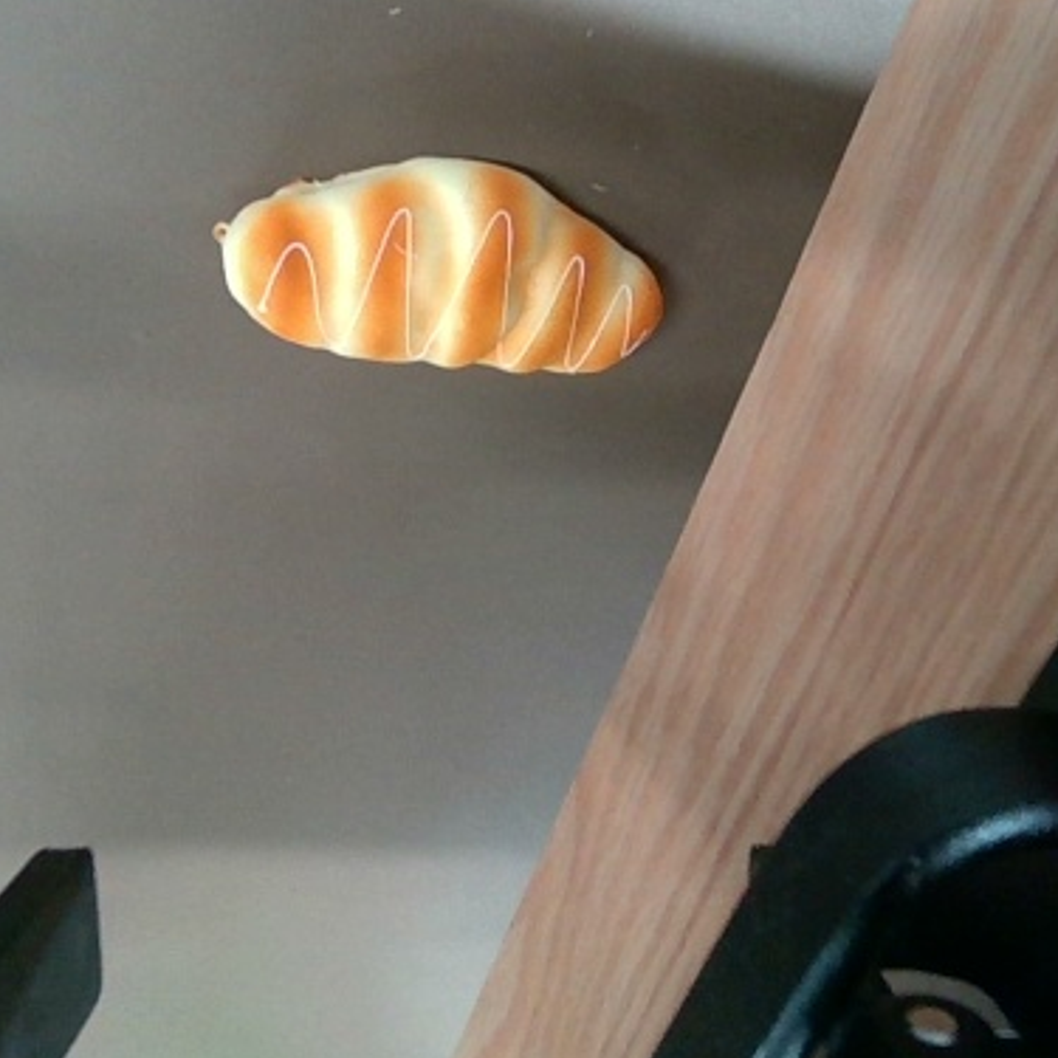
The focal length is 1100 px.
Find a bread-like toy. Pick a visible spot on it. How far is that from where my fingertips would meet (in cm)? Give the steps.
Where the fingertips would meet: at (412, 810), depth: about 16.3 cm
Bread-like toy: at (444, 260), depth: about 30.5 cm
Ahead = object depth - fingertip depth = 30.5 - 16.3 = 14.2 cm
Right of the fingertips: about -0.2 cm
Down from the fingertips: about -10.8 cm
Straight-line distance = sqrt(ahead^2 + right^2 + down^2) = sqrt(14.2^2 + (-0.2)^2 + (-10.8)^2) = 17.8 cm
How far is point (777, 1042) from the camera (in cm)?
11.4
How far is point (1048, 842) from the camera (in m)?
0.10
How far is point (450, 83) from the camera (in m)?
0.32
